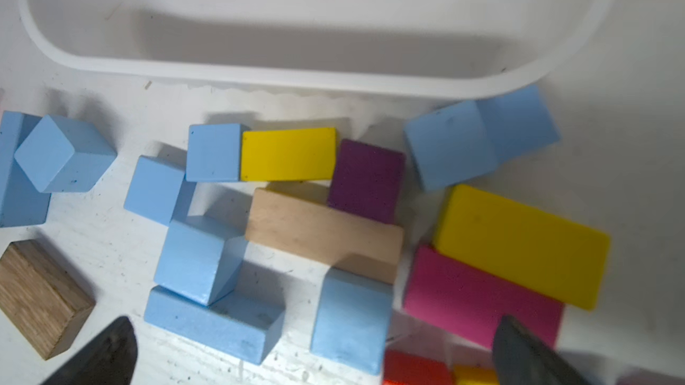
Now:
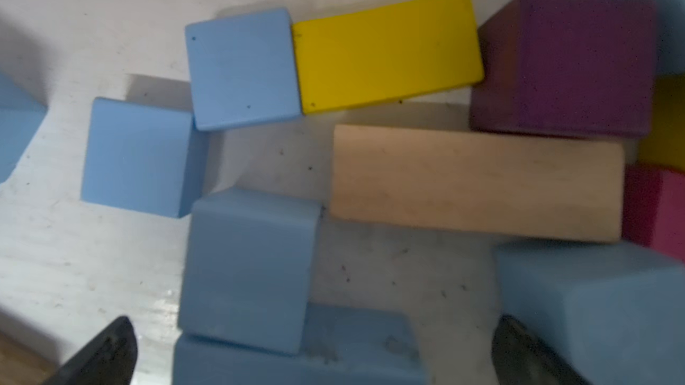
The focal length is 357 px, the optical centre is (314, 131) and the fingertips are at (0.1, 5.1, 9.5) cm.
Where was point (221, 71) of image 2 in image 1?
[202, 152]
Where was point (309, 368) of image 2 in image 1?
[211, 315]
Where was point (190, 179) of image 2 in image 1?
[178, 207]
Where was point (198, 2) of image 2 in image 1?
[202, 109]
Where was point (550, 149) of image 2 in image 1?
[363, 223]
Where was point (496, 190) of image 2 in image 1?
[330, 239]
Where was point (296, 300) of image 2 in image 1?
[210, 277]
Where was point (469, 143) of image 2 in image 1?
[322, 211]
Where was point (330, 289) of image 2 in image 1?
[247, 285]
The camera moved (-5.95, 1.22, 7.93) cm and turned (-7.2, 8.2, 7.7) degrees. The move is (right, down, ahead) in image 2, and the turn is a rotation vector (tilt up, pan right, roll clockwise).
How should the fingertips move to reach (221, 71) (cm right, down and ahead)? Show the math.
In image 1: (202, 152)
Lens distortion: small
Corrected for the turn = (202, 152) rotated by (7.2, -8.2, -7.7) degrees = (144, 126)
Parallax in x = 144 - 221 = -77 px
Pixels from centre = 144 - 314 = -170 px
Depth = (focal length · move right - pixels from centre · move ahead) / parallax = (357 · (-5.95) - (-170) · 7.93) / (-77) = (-2124.15 - (-1348.1)) / (-77) = -776.05 / (-77) = 10.1 cm
Right of the camera = (x - centre x) · depth / focal length = (221 - 314) · 10.1 / 357 = -2.6 cm
Down from the camera = (y - centre y) · depth / focal length = (71 - 131) · 10.1 / 357 = -1.7 cm
Offset = (right, down, depth) - fingertips = (-2.6, -1.7, 10.1) - (0.1, 5.1, 9.5) = (-2.7, -6.8, 0.6) cm
Between the fingers? no
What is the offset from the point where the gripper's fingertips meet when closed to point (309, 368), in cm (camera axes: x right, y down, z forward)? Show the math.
In image 1: (211, 315)
Lens distortion: small
Corrected for the turn = (211, 315) rotated by (7.2, -8.2, -7.7) degrees = (184, 284)
Parallax in x = 184 - 309 = -125 px
Pixels from centre = 184 - 314 = -130 px
Depth = (focal length · move right - pixels from centre · move ahead) / parallax = (357 · (-5.95) - (-130) · 7.93) / (-125) = (-2124.15 - (-1030.9)) / (-125) = -1093.25 / (-125) = 8.7 cm
Right of the camera ≈ -0.1 cm
Down from the camera ≈ 5.4 cm
Offset = (right, down, depth) - fingertips = (-0.1, 5.4, 8.7) - (0.1, 5.1, 9.5) = (-0.2, 0.3, -0.8) cm
Between the fingers? yes
